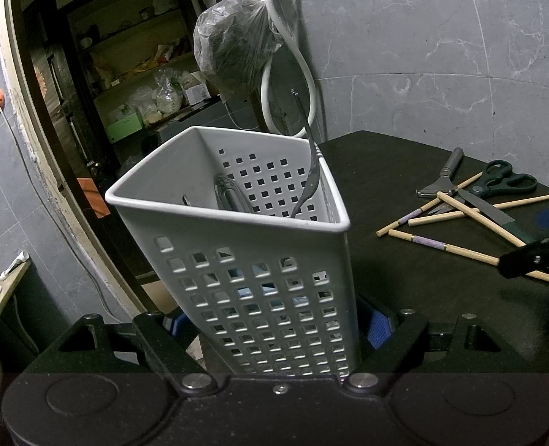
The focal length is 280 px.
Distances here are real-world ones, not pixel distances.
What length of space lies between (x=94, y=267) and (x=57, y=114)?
1.032 metres

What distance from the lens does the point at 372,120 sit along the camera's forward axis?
24.70 inches

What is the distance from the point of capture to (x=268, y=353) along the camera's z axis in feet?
0.437

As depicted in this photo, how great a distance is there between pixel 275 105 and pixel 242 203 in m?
0.723

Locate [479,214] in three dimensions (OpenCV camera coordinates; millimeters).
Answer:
(228, -11, 260)

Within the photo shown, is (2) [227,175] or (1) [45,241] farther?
(1) [45,241]

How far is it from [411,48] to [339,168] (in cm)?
27.1

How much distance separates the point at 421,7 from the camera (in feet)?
1.061

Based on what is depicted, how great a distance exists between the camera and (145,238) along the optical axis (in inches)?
3.85

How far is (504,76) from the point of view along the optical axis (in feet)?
0.868

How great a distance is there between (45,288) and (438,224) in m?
1.111

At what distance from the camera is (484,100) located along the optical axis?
0.322 metres

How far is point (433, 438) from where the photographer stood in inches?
1.41

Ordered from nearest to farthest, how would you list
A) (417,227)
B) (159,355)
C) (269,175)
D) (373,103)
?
(159,355) < (269,175) < (417,227) < (373,103)

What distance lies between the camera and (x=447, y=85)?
1.233 ft

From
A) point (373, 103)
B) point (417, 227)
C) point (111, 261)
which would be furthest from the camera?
point (111, 261)

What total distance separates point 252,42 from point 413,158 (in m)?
0.469

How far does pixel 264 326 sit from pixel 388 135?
59.6cm

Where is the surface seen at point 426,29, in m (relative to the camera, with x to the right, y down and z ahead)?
(0.249, -0.326, 0.346)

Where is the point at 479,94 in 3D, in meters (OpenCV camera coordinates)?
(0.312, -0.201, 0.323)

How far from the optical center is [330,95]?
0.740 meters

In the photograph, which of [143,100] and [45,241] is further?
[143,100]

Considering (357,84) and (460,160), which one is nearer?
(460,160)
